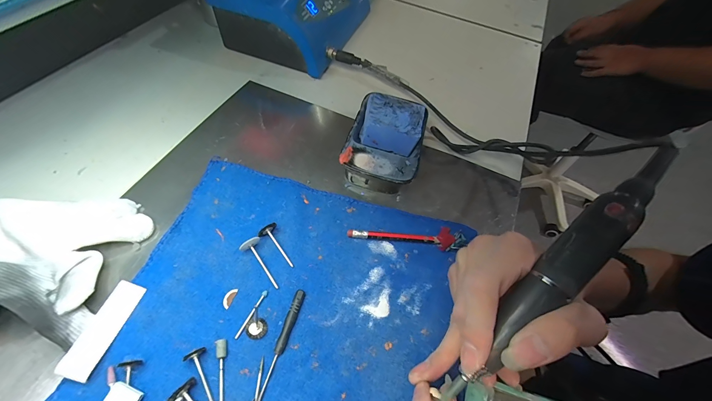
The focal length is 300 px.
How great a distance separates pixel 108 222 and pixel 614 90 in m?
1.16

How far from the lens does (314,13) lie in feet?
1.31

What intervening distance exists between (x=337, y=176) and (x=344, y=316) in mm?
145

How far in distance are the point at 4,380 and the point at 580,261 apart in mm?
386

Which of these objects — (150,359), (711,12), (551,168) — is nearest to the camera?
(150,359)

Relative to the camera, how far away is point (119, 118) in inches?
13.73

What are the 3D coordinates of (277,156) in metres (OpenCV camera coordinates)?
(-0.087, -0.049, 0.333)

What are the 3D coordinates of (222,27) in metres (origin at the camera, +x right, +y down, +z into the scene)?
(-0.184, -0.238, 0.413)

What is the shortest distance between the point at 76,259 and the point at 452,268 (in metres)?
0.30

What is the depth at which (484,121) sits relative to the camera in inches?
20.50

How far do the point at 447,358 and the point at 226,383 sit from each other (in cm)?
15.4

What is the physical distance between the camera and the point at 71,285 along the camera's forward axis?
0.23 metres

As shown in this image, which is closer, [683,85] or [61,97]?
[61,97]

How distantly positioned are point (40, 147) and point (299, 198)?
28.7cm

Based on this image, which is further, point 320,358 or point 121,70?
point 121,70

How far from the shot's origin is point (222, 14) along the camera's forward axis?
0.40 meters

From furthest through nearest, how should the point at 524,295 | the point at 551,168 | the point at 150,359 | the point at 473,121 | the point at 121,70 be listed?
the point at 551,168
the point at 473,121
the point at 121,70
the point at 150,359
the point at 524,295

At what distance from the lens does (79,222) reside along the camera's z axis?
258mm

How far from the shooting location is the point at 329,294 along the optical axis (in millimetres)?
253

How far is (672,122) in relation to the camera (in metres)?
0.90

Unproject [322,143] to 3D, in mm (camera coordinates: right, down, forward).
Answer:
(-40, -67, 351)

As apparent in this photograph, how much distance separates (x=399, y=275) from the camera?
267 millimetres

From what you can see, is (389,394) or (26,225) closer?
(389,394)
